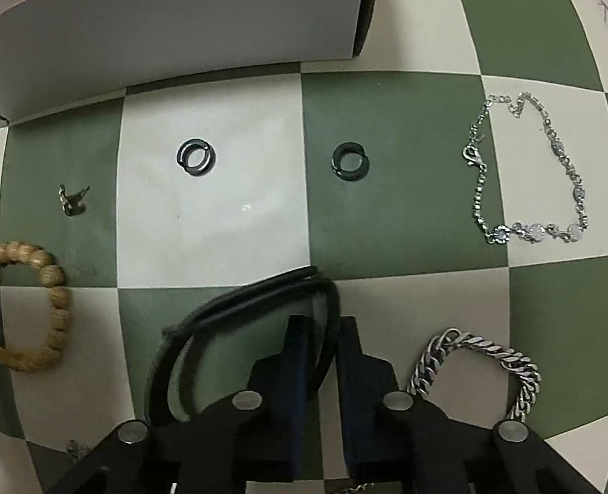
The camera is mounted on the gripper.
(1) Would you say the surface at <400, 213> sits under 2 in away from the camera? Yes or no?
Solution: no
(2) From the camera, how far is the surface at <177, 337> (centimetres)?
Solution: About 12.5 cm from the camera.
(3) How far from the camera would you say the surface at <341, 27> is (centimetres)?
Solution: The depth is 11.1 cm.
